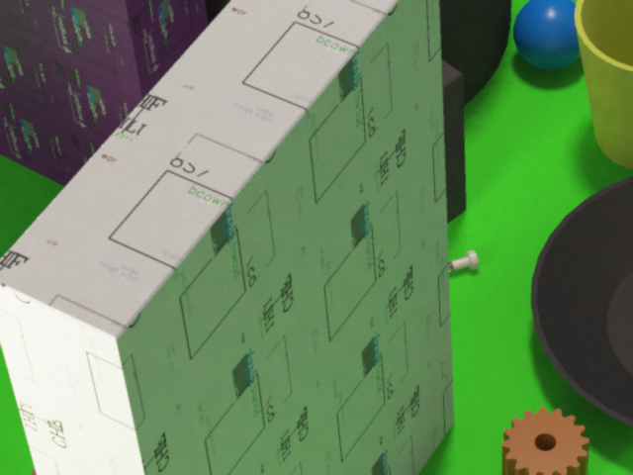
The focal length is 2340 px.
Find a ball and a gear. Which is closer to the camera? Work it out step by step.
Ball: at (547, 34), depth ≈ 121.9 cm
Gear: at (545, 445), depth ≈ 107.5 cm
Compare the depths: 107.5 < 121.9
Answer: gear
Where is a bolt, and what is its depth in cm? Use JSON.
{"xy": [465, 261], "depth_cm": 115.7}
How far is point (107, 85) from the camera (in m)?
1.122
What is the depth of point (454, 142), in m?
1.142
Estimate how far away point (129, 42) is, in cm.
108.4
